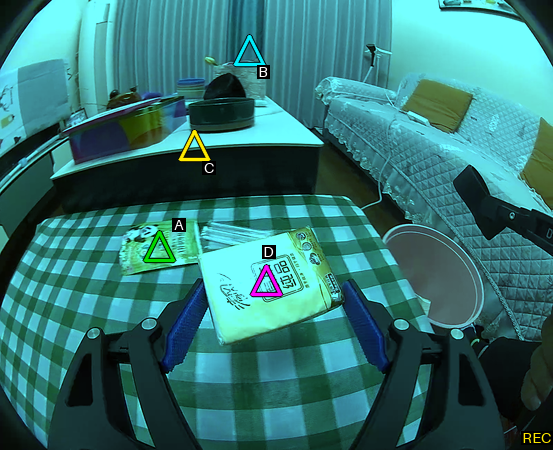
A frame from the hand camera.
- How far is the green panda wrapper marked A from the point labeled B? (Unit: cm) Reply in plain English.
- The green panda wrapper marked A and the point labeled B sit about 200.8 cm from each other.
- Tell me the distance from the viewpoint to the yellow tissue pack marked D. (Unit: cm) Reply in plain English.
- From where the picture was taken, the yellow tissue pack marked D is about 10.8 cm away.
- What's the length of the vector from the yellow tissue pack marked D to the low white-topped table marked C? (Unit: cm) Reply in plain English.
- The distance separating the yellow tissue pack marked D and the low white-topped table marked C is roughly 28.7 cm.
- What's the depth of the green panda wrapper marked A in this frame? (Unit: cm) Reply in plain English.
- In camera coordinates, the green panda wrapper marked A has a depth of 25.7 cm.
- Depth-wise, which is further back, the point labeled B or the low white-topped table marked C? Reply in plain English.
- Between the low white-topped table marked C and the point labeled B, the one that lies farther from the camera is the point labeled B.
